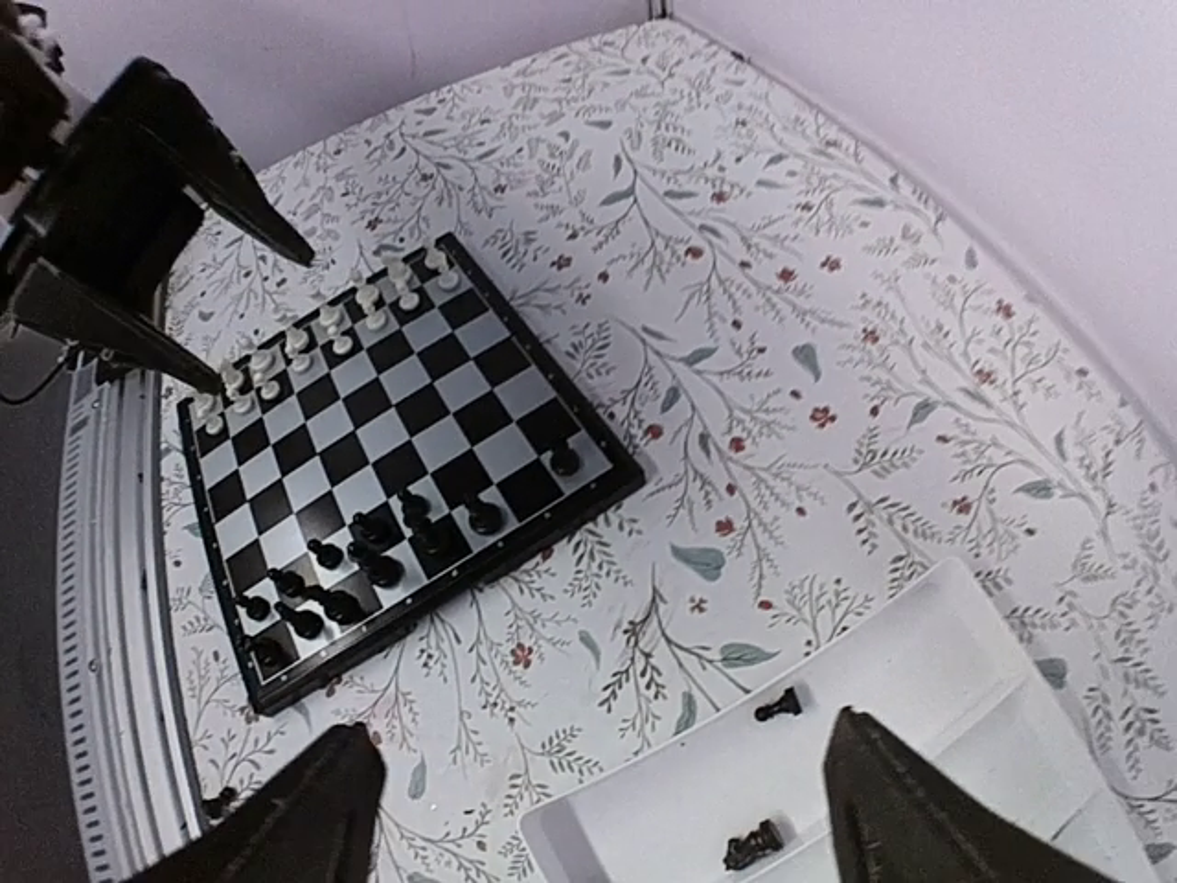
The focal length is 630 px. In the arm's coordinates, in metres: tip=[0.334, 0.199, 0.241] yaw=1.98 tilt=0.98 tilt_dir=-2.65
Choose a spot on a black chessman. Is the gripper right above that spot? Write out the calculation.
Black chessman: pixel (745, 850)
Spot straight below the gripper: (654, 767)
Offset right in the image ≈ 0.045 m
Offset up in the image ≈ -0.048 m
Image right, in the arm's axes = (cos(yaw), sin(yaw)) = (cos(1.98), sin(1.98)) = (-0.398, 0.917)
Image up, in the arm's axes = (-sin(yaw), cos(yaw)) = (-0.917, -0.398)
Move = offset right × image right + offset up × image up = 0.045 × (-0.398, 0.917) + (-0.048) × (-0.917, -0.398) = (0.026, 0.060) m
Goal = tip + move = (0.334, 0.199) + (0.026, 0.060) = (0.360, 0.259) m
Length of the move = √(0.026² + 0.060²) = 0.065 m
Lined up (within 0.02 m)? 0.065 ≥ 0.02, so no
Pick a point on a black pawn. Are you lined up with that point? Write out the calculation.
Black pawn: pixel (328, 556)
Spot straight below the gripper: (654, 767)
Offset right in the image ≈ -0.190 m
Offset up in the image ≈ 0.120 m
Image right, in the arm's axes = (cos(yaw), sin(yaw)) = (cos(1.98), sin(1.98)) = (-0.398, 0.917)
Image up, in the arm's axes = (-sin(yaw), cos(yaw)) = (-0.917, -0.398)
Move = offset right × image right + offset up × image up = -0.190 × (-0.398, 0.917) + 0.120 × (-0.917, -0.398) = (-0.034, -0.222) m
Goal = tip + move = (0.334, 0.199) + (-0.034, -0.222) = (0.300, -0.023) m
Length of the move = √((-0.034)² + (-0.222)²) = 0.225 m
Lined up (within 0.02 m)? 0.225 ≥ 0.02, so no
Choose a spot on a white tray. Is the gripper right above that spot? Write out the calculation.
White tray: pixel (933, 663)
Spot straight below the gripper: (654, 767)
Offset right in the image ≈ 0.159 m
Offset up in the image ≈ 0.038 m
Image right, in the arm's axes = (cos(yaw), sin(yaw)) = (cos(1.98), sin(1.98)) = (-0.398, 0.917)
Image up, in the arm's axes = (-sin(yaw), cos(yaw)) = (-0.917, -0.398)
Move = offset right × image right + offset up × image up = 0.159 × (-0.398, 0.917) + 0.038 × (-0.917, -0.398) = (-0.098, 0.131) m
Goal = tip + move = (0.334, 0.199) + (-0.098, 0.131) = (0.236, 0.330) m
Length of the move = √((-0.098)² + 0.131²) = 0.164 m
Lined up (within 0.02 m)? 0.164 ≥ 0.02, so no
